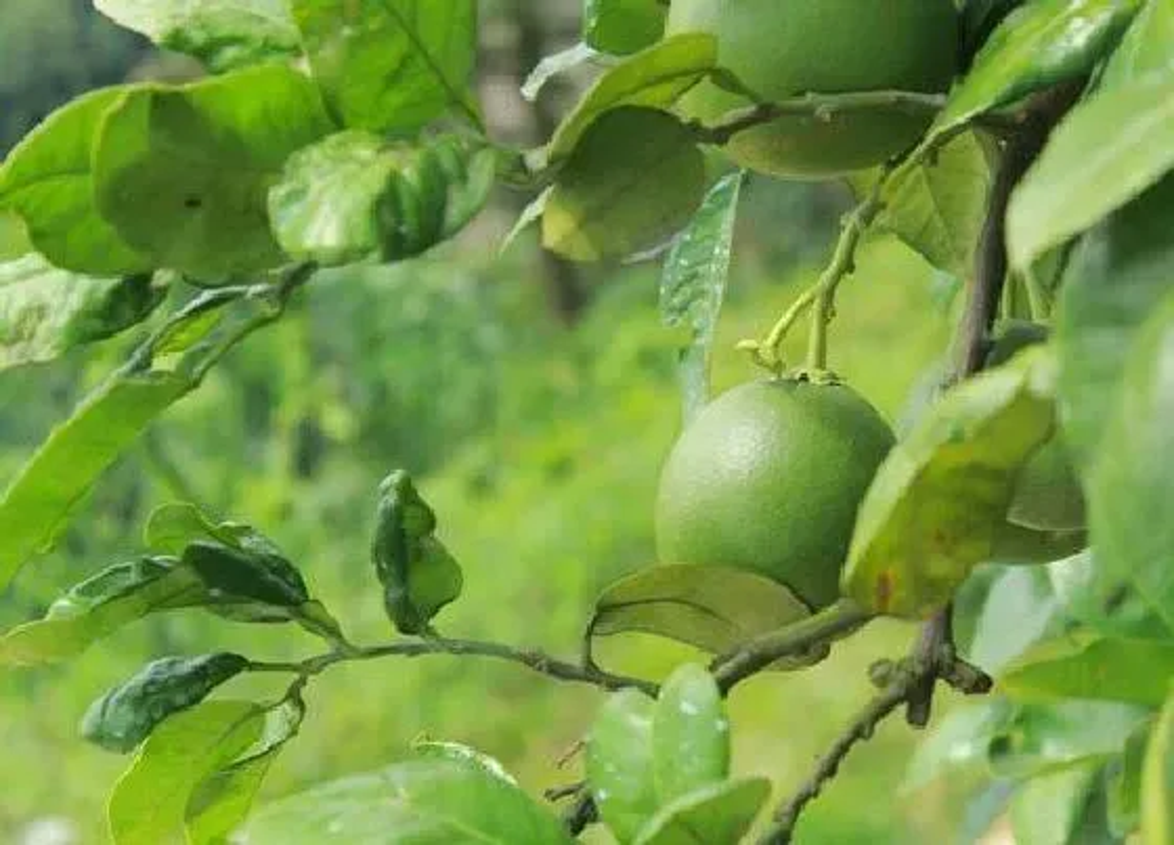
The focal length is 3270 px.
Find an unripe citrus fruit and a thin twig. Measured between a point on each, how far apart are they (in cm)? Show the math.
Unripe citrus fruit: at (772, 483), depth ~ 93.5 cm
Thin twig: at (464, 651), depth ~ 96.2 cm
Offset across the image ~ 10.2 cm
Depth offset = 96.2 - 93.5 = 2.7 cm
Straight-line distance = sqrt(offset across the image**2 + depth offset**2) = sqrt(10.2**2 + 2.7**2) = 10.6 cm
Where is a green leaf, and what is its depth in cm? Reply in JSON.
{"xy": [948, 489], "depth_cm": 77.0}
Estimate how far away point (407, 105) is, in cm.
82.5
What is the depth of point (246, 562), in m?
0.957
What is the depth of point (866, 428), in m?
0.952
